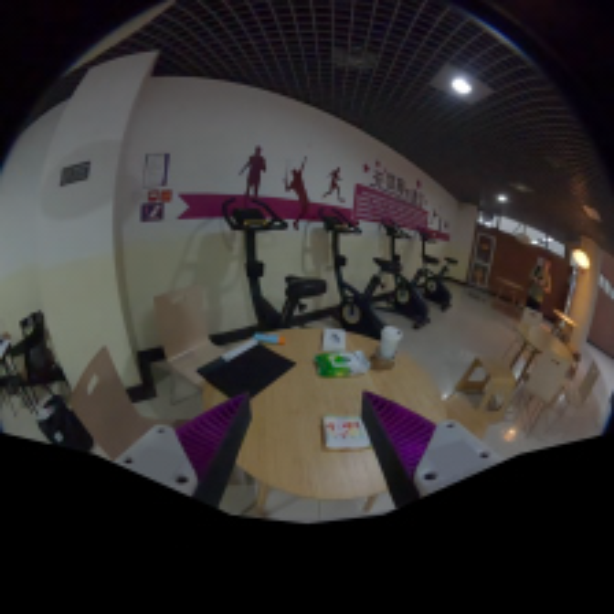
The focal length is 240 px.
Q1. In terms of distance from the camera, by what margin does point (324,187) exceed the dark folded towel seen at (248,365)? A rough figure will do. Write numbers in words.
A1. One hundred seventy-two centimetres

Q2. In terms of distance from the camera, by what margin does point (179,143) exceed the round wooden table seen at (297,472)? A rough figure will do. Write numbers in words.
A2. Ninety-one centimetres

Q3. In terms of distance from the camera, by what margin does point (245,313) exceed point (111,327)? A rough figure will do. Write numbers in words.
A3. One hundred thirty-eight centimetres

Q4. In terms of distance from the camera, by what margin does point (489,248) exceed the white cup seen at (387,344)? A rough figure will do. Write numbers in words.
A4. Four hundred seventy-two centimetres

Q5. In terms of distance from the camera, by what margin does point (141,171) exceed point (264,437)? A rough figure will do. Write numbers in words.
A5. Seventy-one centimetres

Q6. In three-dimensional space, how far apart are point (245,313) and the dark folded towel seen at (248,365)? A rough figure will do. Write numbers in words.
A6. One hundred seventy-seven centimetres

